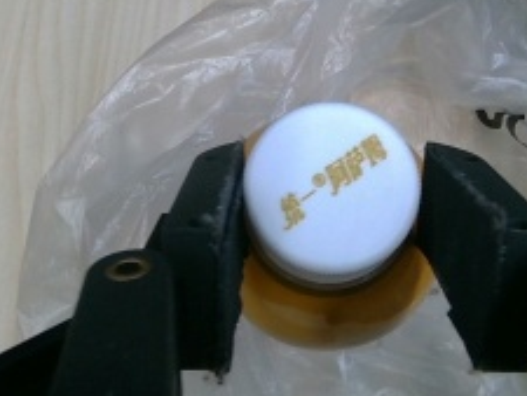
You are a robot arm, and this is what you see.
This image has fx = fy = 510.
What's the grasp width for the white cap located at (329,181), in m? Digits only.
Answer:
0.030
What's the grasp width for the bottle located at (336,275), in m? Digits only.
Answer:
0.028
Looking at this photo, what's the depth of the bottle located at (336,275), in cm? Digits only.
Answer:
8.5
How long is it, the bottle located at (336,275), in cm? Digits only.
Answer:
4.6
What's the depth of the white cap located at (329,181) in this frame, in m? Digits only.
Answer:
0.089
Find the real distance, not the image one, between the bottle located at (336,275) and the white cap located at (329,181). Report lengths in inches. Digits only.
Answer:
0.6
